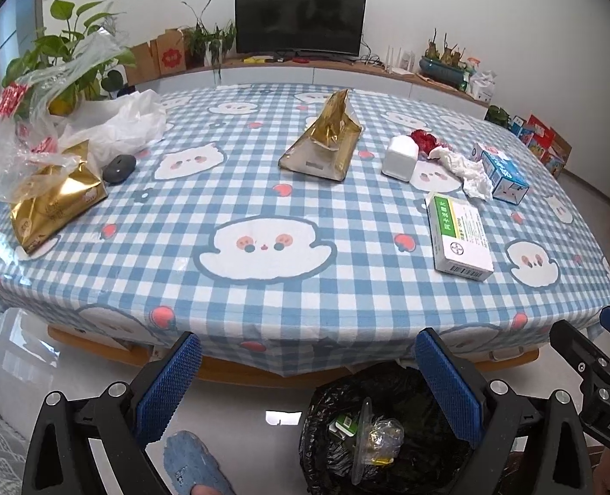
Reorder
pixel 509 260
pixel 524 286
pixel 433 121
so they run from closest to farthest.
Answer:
1. pixel 524 286
2. pixel 509 260
3. pixel 433 121

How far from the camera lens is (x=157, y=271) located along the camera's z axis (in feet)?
0.718

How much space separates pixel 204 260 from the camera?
23.0cm

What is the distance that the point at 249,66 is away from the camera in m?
1.220

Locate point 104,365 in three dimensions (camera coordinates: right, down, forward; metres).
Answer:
(-0.577, 0.327, 0.544)

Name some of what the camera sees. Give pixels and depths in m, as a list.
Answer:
- black-lined trash bin (339, 487): 0.321 m
- white-green medicine box (459, 237): 0.235 m
- gold bag (325, 145): 0.273 m
- dark mouse (118, 168): 0.295 m

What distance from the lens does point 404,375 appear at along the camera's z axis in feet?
1.209

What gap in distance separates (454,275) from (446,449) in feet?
1.147

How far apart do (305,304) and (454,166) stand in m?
0.305

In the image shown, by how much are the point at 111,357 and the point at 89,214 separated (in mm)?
346

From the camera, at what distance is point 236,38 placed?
3.862 ft

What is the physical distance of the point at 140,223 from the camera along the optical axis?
256mm

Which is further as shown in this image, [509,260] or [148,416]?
[509,260]

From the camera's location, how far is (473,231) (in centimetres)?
24.3

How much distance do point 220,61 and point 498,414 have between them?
1722mm

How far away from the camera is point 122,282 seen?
208 mm

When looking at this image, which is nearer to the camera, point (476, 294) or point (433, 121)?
point (476, 294)

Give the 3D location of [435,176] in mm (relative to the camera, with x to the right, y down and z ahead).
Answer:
(188, -105, 343)
